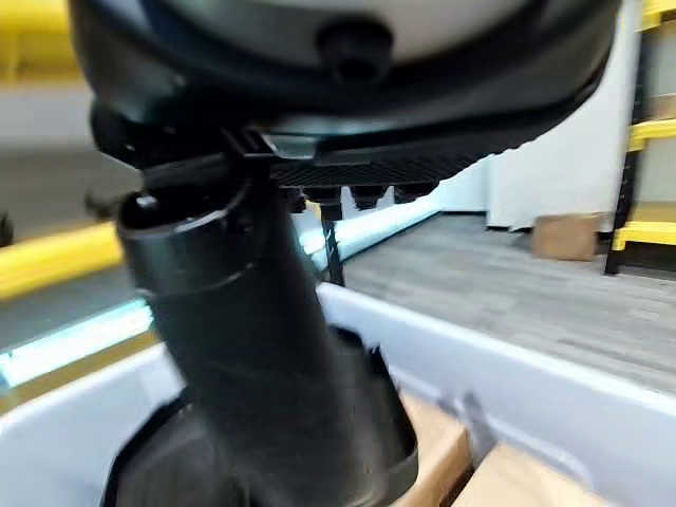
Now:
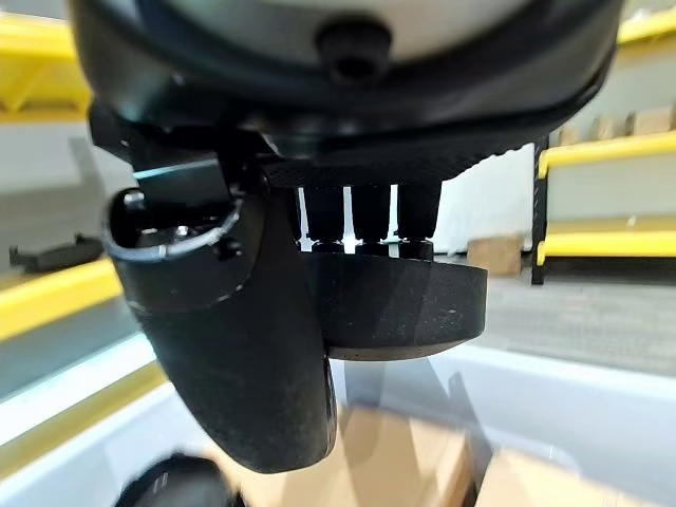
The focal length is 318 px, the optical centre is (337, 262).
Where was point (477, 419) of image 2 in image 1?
[483, 409]
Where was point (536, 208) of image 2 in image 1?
[623, 187]
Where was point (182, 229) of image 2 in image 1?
moved
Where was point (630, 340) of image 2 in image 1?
out of view
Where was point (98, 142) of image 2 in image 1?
on the gripper
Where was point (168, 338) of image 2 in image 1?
on the gripper
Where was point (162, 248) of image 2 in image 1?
moved
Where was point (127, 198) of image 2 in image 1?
on the gripper
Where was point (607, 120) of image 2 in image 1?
out of view
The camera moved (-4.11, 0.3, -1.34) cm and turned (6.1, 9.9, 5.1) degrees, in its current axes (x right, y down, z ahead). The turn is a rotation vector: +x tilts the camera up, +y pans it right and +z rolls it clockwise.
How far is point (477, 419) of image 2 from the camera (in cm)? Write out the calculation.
Match in image 1: (483, 409)
Lens distortion: small
Corrected for the turn = (483, 409) rotated by (-6.1, -9.9, -5.1) degrees = (440, 430)
Disparity in x = 440 - 477 = -37 px
Pixels from centre = 440 - 337 = 103 px
Depth = (focal length × move right - pixels from centre × move ahead) / disparity = (318 × (-4.11) - 103 × (-1.34)) / (-37) = (-1306.98 - (-138.02)) / (-37) = -1168.96 / (-37) = 31.6 cm
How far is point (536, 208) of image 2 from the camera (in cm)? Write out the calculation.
Match in image 1: (623, 187)
Lens distortion: small
Corrected for the turn = (623, 187) rotated by (-6.1, -9.9, -5.1) degrees = (527, 210)
Disparity in x = 527 - 536 = -9 px, too small to triangulate
Estimated depth ≈ 133.1 cm
